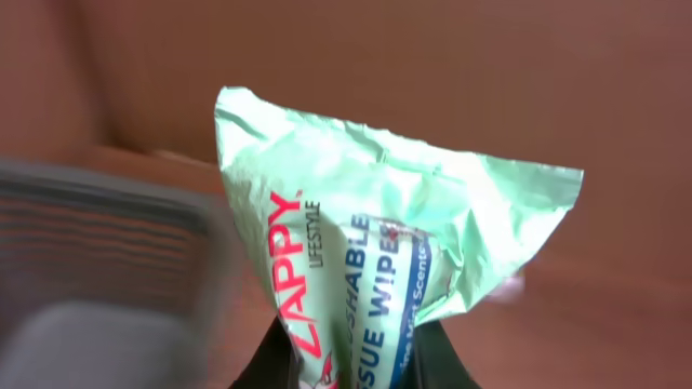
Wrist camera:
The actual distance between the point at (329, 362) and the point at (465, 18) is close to 513 millimeters.
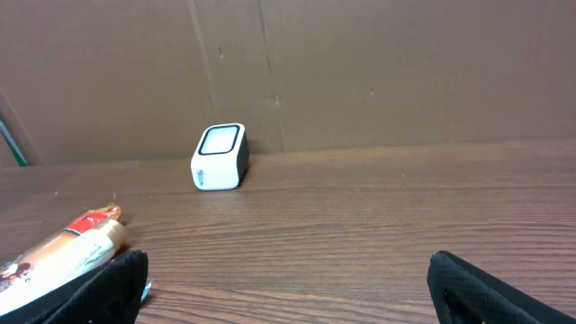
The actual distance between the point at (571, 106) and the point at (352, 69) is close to 379 millimeters.
